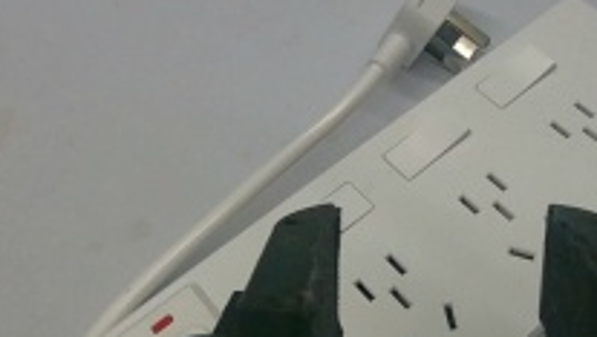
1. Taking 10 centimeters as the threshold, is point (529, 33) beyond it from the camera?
Yes.
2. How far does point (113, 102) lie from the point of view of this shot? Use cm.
Approximately 27.8 centimeters.
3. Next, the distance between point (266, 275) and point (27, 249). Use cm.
Approximately 18.6 centimeters.
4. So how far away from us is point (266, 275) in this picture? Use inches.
Approximately 3.3 inches.
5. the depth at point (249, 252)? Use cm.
Approximately 20.0 centimeters.
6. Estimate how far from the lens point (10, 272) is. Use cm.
Approximately 24.0 centimeters.
